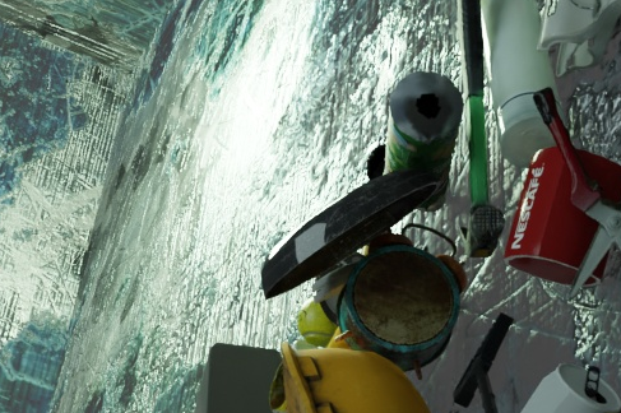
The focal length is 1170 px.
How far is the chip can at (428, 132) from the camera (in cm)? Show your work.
Opposite edges: (451, 80), (424, 208)
True size across the line of sight ≈ 13.3 cm
Size in the image = √((451 − 424)² + (208 − 80)²) = 131 px
Distance from the camera = focal length × true size ÷ size in the image = 1170 × 13.3 ÷ 131 = 118.8 cm
